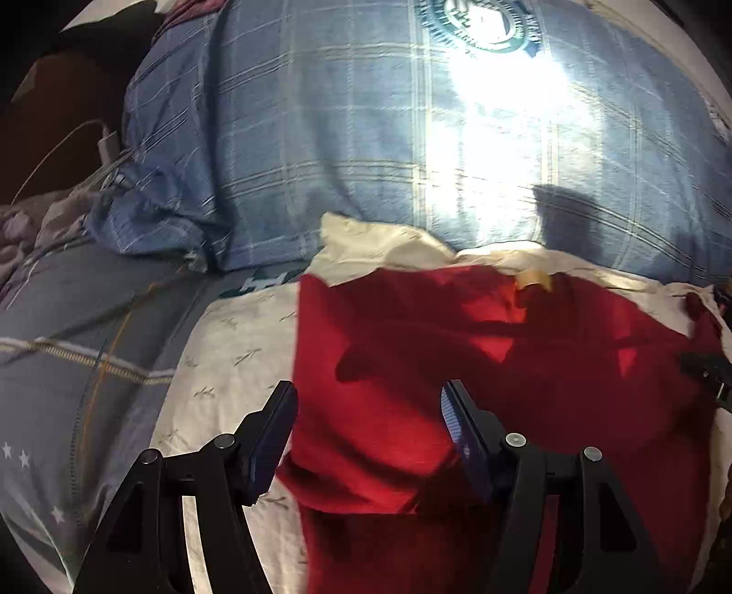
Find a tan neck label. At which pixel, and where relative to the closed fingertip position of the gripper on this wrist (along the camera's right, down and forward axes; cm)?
(533,278), offset (16.1, -6.8, 11.0)

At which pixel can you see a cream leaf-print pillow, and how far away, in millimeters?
[229,357], 224 millimeters

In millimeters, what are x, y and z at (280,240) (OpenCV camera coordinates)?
(-118, -98, 368)

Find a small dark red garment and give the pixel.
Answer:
(458,366)

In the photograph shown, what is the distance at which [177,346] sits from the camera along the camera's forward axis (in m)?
0.246

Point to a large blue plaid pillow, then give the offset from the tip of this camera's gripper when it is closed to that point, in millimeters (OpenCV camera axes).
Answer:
(366, 137), offset (-1, -239, 157)

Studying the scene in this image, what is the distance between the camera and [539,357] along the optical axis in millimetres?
173

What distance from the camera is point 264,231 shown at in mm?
364

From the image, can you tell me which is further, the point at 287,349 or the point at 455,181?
the point at 455,181

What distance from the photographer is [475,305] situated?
0.707 feet

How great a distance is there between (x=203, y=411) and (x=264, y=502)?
0.305ft

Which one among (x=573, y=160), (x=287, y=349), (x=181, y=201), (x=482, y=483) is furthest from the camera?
(x=181, y=201)

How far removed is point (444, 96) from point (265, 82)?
0.771 ft

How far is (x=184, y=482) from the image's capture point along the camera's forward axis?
0.188 ft

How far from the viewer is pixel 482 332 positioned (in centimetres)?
19.6

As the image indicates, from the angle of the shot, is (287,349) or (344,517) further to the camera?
(287,349)

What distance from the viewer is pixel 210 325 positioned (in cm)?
26.7

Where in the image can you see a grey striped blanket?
(69, 357)

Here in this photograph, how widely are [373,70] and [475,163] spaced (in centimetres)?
17.0

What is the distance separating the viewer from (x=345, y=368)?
16.6 cm

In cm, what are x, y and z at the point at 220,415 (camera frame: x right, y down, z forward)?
(-10.9, 7.6, 18.2)

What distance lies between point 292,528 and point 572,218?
43.1 centimetres
